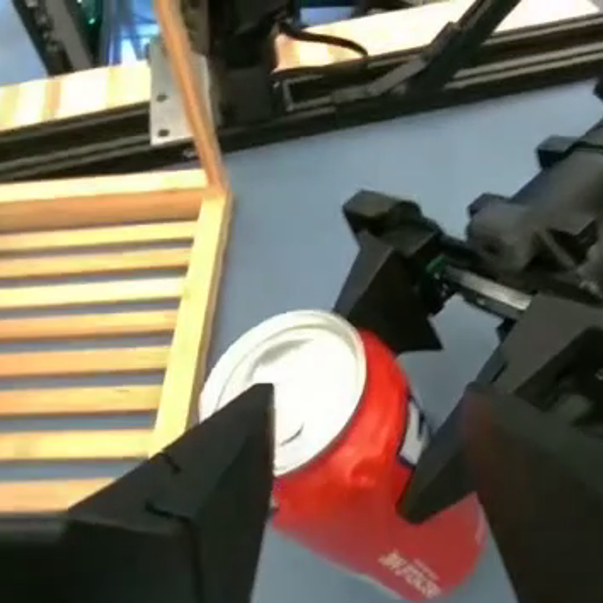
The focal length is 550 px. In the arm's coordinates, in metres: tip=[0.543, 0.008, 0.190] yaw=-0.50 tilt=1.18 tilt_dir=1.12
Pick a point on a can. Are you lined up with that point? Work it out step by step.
Can: pixel (331, 445)
Going straight down, the gripper lands at: (383, 540)
Gap right in the picture: about -0.011 m
Gap up in the picture: about 0.011 m
Picture right, in the arm's axes = (cos(yaw), sin(yaw)) = (cos(-0.50), sin(-0.50)) = (0.878, -0.479)
Picture up, in the arm's axes = (-sin(yaw), cos(yaw)) = (0.479, 0.878)
Move = gap right * picture right + gap up * picture up = -0.011 * (0.878, -0.479) + 0.011 * (0.479, 0.878) = (-0.004, 0.015) m
New position = tip + move = (0.543, 0.008) + (-0.004, 0.015) = (0.539, 0.023) m
Length of the move = sqrt((-0.004)^2 + 0.015^2) = 0.016 m
Lined up (within 0.02 m)? 0.016 < 0.02, so yes
